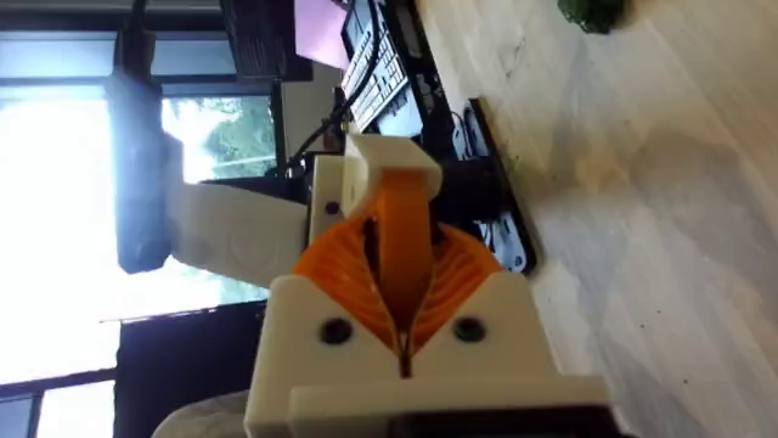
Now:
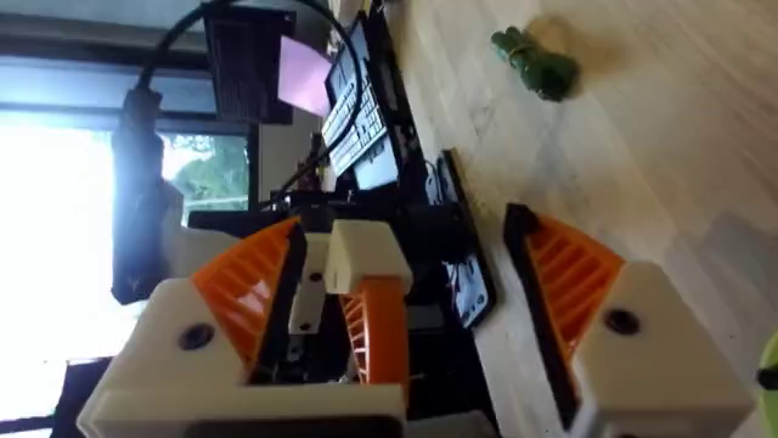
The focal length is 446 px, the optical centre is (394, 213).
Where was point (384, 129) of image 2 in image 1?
[405, 79]
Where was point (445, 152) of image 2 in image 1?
[472, 101]
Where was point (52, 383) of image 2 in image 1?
[109, 339]
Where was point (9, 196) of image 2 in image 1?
[50, 171]
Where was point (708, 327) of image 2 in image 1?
out of view
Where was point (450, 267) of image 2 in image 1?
[483, 225]
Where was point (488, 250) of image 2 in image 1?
[524, 206]
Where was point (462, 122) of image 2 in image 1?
[490, 65]
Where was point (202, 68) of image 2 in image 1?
[219, 29]
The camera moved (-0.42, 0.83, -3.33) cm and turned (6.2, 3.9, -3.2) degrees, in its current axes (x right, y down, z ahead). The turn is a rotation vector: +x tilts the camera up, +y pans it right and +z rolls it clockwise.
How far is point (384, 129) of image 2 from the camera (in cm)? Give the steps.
Match in image 1: (405, 79)
Lens distortion: small
Without the rotation = (405, 79) rotated by (-6.2, -3.9, 3.2) degrees = (381, 130)
Parallax in x = 381 - 384 = -3 px, too small to triangulate
Estimated depth ≈ 78.7 cm
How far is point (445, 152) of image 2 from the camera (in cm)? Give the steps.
Match in image 1: (472, 101)
Lens distortion: small
Without the rotation = (472, 101) rotated by (-6.2, -3.9, 3.2) degrees = (444, 155)
Parallax in y = 155 - 152 = 3 px, too small to triangulate
Estimated depth ≈ 54.1 cm
